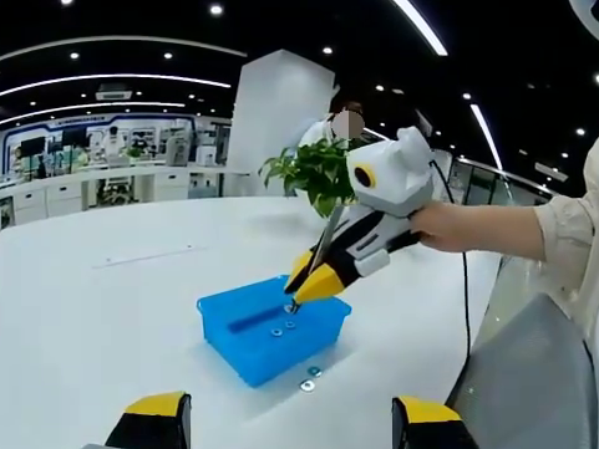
Q1. Camera distance of the tweezers at pixel (325,244)?
A1. 25.4 cm.

Q2. Camera distance of the spot at pixel (433,228)?
A2. 24.1 cm.

Q3. Camera distance of the spot at pixel (247,69)?
A3. 326.1 cm.

Q4. Camera distance of the spot at pixel (274,219)?
A4. 93.6 cm.

Q5. Camera distance of the spot at pixel (360,425)?
A5. 19.7 cm.

Q6. Camera distance of the spot at pixel (269,414)?
A6. 20.2 cm.

